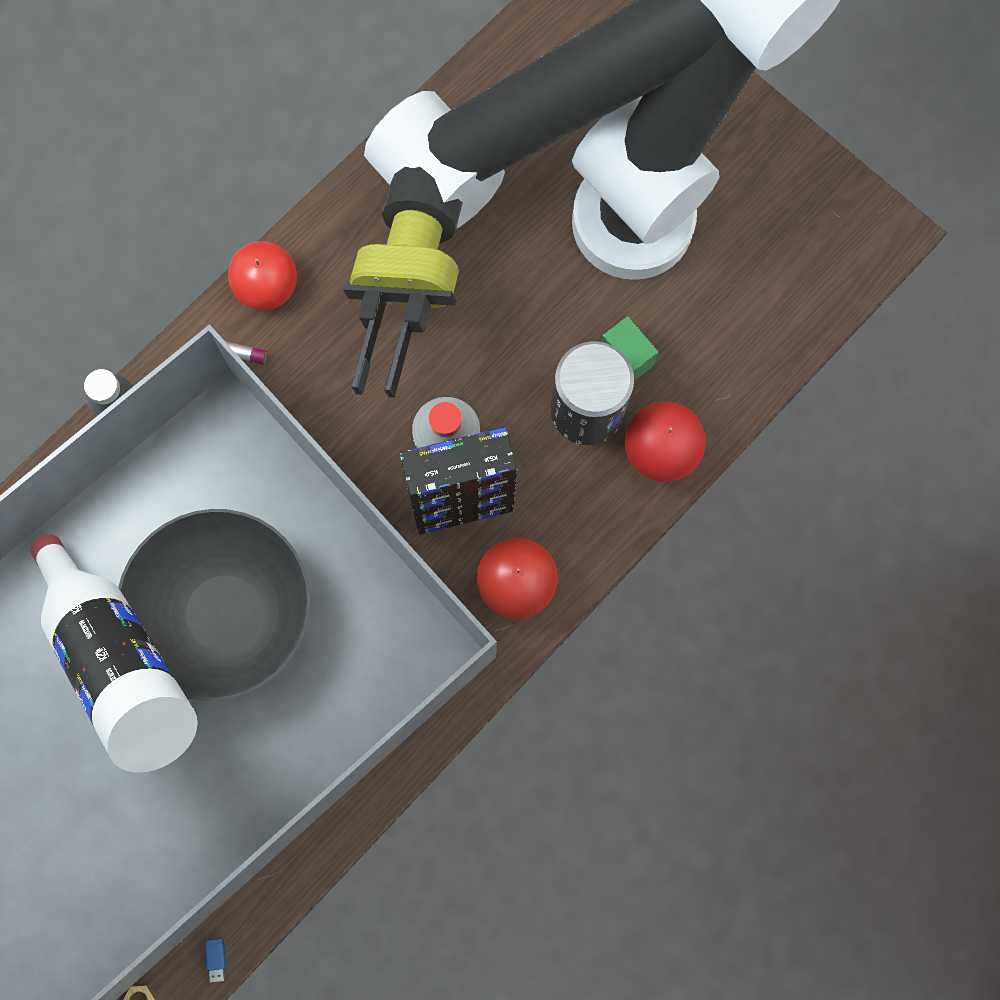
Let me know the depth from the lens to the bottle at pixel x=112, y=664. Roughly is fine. 1.2 m.
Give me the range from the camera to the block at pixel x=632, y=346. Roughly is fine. 1.4 m.
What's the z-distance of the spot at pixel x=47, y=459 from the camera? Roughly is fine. 1.3 m.
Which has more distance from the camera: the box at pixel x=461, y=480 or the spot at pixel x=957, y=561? The spot at pixel x=957, y=561.
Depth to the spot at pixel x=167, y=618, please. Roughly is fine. 1.4 m.
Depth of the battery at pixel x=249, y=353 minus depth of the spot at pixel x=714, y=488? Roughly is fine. -0.8 m.
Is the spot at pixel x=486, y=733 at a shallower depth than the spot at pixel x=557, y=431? No.
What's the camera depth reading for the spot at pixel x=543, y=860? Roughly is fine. 2.1 m.
